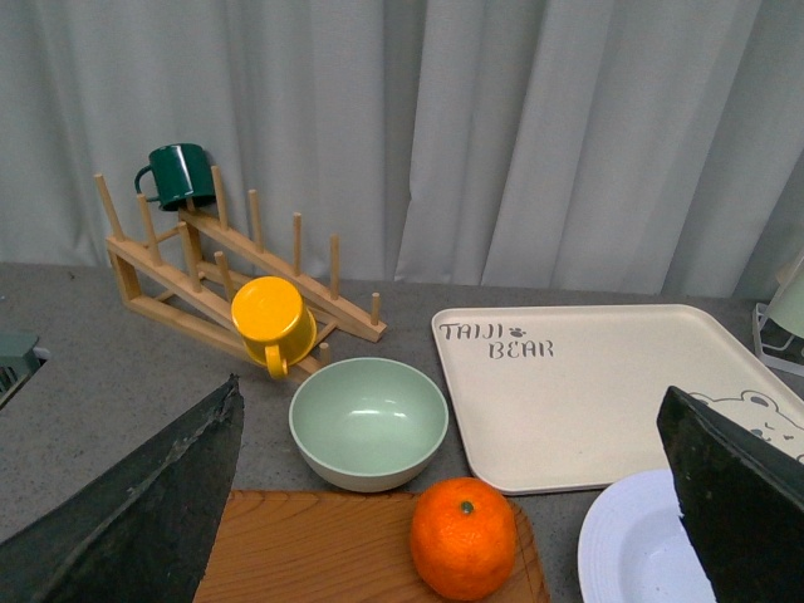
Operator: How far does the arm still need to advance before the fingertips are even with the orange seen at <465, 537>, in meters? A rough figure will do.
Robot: 0.12 meters
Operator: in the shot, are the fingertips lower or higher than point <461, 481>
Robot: higher
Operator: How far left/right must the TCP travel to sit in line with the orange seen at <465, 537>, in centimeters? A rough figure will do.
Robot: 3 centimeters to the right
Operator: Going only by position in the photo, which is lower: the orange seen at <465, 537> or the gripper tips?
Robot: the orange seen at <465, 537>
